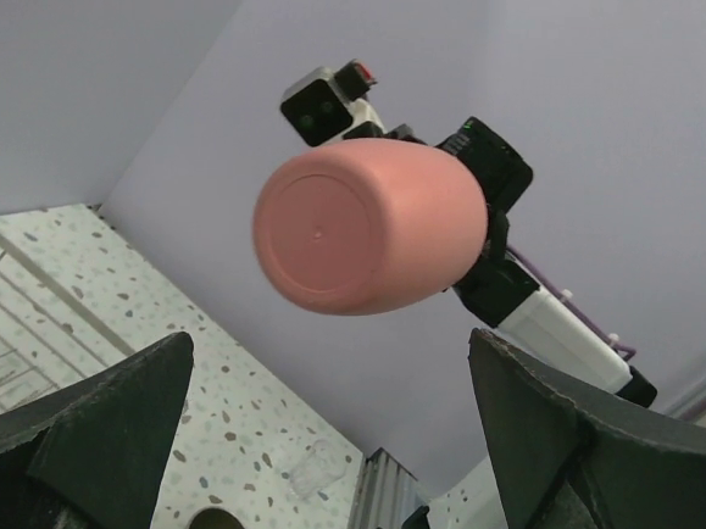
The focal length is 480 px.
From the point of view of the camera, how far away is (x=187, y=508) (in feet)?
1.86

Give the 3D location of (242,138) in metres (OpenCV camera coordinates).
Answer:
(-0.202, -0.230, 0.864)

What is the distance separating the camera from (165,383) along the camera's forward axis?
0.410 feet

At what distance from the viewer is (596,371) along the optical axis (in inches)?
18.56

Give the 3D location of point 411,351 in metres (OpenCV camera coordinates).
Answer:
(0.109, 0.162, 0.890)

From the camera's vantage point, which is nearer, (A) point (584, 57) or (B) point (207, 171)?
(A) point (584, 57)

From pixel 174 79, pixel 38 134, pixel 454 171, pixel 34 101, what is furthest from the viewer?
pixel 174 79

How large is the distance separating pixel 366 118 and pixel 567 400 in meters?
0.28

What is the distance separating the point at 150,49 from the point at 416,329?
63.7cm

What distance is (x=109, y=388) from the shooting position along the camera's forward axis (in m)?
0.10

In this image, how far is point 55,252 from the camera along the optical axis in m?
0.73

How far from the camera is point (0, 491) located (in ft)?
0.22

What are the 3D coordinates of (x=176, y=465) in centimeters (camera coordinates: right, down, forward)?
(-22.2, 25.2, 60.0)

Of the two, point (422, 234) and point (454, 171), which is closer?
point (422, 234)

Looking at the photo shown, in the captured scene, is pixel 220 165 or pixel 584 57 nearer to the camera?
pixel 584 57

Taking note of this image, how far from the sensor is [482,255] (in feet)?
1.26

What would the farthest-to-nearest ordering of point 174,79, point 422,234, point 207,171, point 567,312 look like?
1. point 207,171
2. point 174,79
3. point 567,312
4. point 422,234

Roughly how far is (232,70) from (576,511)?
891 millimetres

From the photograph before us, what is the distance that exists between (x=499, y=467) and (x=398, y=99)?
74.7 cm

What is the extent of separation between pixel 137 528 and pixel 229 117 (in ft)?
2.75

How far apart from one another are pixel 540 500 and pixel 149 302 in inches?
31.57

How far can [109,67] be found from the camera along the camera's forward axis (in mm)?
667

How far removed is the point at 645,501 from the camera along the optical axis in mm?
61
